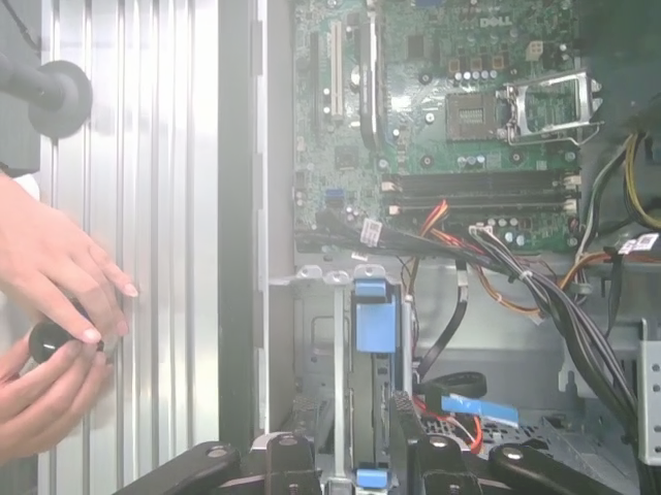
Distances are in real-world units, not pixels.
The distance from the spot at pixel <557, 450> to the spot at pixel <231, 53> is 0.349 metres.
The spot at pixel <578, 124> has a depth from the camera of 0.320 metres.
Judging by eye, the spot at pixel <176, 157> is 0.418 metres from the camera.
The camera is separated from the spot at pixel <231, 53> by 0.225 metres.
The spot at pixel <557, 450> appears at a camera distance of 0.301 metres.
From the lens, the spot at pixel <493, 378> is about 0.365 metres away.
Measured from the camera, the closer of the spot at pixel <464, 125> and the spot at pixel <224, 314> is the spot at pixel <224, 314>.
